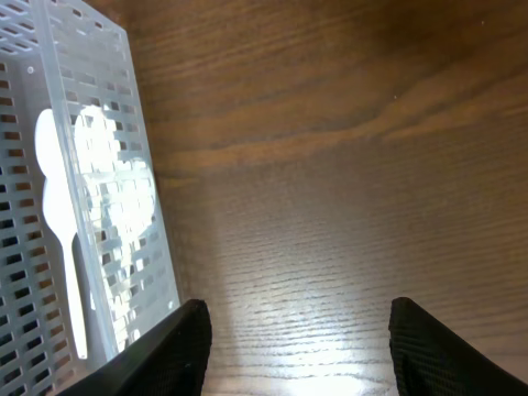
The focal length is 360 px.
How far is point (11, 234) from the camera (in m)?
0.271
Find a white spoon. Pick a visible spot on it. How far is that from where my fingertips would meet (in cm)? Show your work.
Where the fingertips would meet: at (293, 327), depth ≈ 9.5 cm
White spoon: at (58, 210), depth ≈ 28.9 cm
Ahead = object depth - fingertip depth = 28.9 - 9.5 = 19.4 cm
Right of the fingertips ≈ -19.1 cm
Down from the fingertips ≈ -2.3 cm
Distance = sqrt(ahead^2 + right^2 + down^2) = sqrt(19.4^2 + (-19.1)^2 + (-2.3)^2) = 27.3 cm
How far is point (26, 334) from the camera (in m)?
0.272
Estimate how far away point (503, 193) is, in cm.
23.7
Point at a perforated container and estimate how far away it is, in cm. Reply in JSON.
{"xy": [0, 344], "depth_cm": 25.5}
